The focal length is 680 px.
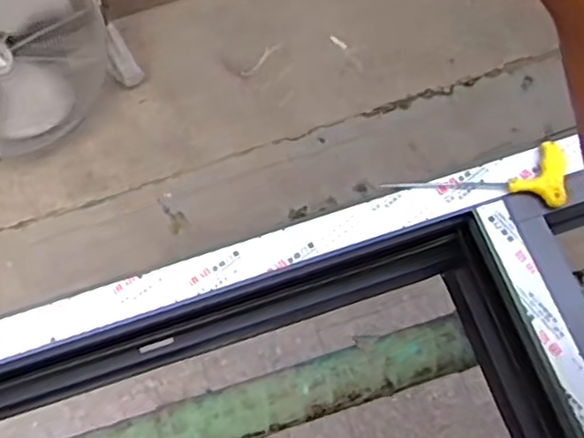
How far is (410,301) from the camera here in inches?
67.32

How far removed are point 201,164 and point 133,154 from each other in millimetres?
188

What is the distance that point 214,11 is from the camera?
2.12 metres

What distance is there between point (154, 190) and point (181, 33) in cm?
55.5

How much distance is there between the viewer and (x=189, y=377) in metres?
1.66

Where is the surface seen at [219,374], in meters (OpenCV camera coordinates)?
(-0.185, 0.398, 1.723)

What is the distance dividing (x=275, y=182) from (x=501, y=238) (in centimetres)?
142.8

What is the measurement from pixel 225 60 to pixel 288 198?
0.49 meters

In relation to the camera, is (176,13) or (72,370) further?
(176,13)

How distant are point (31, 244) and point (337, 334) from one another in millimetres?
861

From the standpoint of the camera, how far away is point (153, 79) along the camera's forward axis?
2.13 metres

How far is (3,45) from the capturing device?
5.251 ft

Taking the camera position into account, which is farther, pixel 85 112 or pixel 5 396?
pixel 85 112

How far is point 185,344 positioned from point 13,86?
1.29m

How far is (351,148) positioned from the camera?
1972 millimetres

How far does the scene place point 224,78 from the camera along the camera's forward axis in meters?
2.08

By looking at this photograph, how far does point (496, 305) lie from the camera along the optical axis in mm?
546

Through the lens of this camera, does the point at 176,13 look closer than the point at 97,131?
No

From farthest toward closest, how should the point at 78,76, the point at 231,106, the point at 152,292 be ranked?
the point at 231,106 > the point at 78,76 > the point at 152,292

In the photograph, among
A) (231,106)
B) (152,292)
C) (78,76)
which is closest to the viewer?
(152,292)

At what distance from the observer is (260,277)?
0.54 metres

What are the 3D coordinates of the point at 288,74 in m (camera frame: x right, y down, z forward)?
(-0.011, -0.429, 2.014)

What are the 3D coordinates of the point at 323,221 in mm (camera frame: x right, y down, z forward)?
(26, 2, 550)
